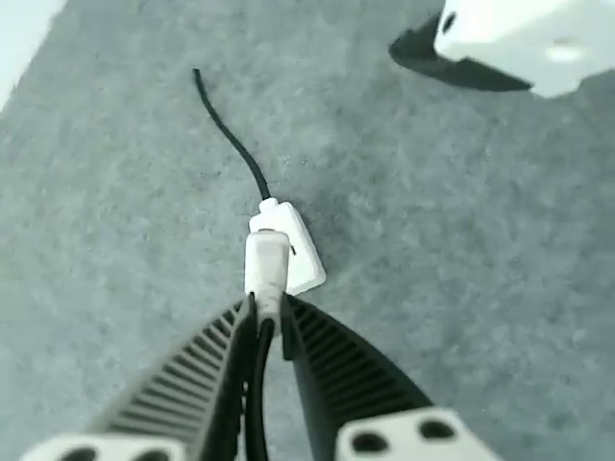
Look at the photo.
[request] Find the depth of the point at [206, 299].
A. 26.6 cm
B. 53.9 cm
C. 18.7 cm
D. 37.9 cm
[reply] A
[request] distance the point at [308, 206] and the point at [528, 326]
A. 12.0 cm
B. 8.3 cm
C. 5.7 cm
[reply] A
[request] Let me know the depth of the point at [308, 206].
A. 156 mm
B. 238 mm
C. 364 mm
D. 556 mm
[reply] B
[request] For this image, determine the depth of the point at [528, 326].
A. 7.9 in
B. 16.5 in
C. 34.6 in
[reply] A
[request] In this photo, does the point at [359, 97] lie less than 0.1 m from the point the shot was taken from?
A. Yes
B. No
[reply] B
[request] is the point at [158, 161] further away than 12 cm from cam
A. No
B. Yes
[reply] B
